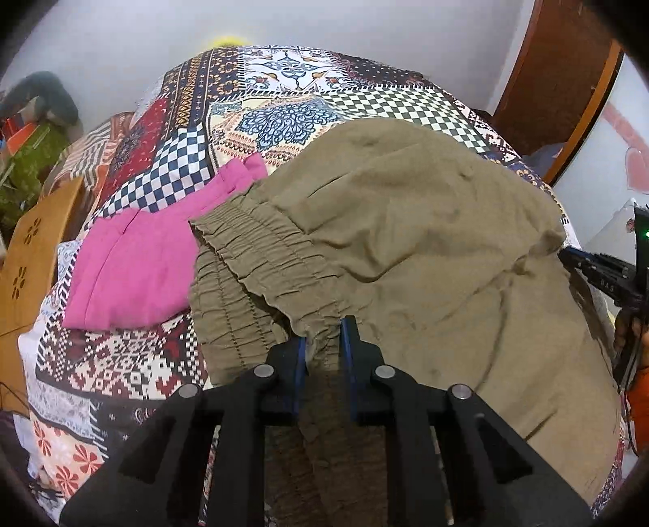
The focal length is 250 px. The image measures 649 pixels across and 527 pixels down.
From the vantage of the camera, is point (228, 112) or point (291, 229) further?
point (228, 112)

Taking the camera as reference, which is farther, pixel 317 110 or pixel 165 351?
pixel 317 110

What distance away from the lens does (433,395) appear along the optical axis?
6.6 cm

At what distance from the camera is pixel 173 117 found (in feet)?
0.97

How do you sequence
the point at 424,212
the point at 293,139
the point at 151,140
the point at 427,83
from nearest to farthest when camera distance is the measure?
the point at 424,212 < the point at 293,139 < the point at 151,140 < the point at 427,83

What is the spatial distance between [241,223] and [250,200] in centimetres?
2.6

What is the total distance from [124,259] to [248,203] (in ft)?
0.50

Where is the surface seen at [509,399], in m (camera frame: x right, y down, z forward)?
(0.100, 0.075, 0.092)

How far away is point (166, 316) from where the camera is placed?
16.7cm

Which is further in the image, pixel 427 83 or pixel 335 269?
pixel 427 83

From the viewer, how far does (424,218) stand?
155 millimetres

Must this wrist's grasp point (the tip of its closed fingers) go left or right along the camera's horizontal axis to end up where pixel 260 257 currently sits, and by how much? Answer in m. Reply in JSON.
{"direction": "left", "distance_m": 0.035}

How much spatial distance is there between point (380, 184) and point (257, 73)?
38.0 centimetres

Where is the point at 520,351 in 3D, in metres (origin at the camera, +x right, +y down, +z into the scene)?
(0.119, 0.055, 0.109)

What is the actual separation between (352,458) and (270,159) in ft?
0.88

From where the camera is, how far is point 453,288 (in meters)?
0.14

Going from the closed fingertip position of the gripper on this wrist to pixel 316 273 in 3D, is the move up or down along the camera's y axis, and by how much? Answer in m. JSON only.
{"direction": "up", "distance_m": 0.029}

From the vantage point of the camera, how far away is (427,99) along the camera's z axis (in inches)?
14.44

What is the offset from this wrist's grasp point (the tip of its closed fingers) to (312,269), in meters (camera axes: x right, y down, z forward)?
(-0.007, -0.030, 0.002)

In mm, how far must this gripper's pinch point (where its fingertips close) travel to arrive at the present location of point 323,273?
29

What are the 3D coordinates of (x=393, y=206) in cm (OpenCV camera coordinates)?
(4.5, -3.6, 15.8)

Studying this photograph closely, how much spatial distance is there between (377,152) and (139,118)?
0.48 meters

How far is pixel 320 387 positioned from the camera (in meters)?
0.10

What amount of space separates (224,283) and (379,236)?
9.2 cm

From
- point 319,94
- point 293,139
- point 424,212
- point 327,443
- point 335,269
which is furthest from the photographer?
point 319,94

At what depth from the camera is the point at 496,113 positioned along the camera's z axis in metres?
1.51

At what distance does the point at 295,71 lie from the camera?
0.38m
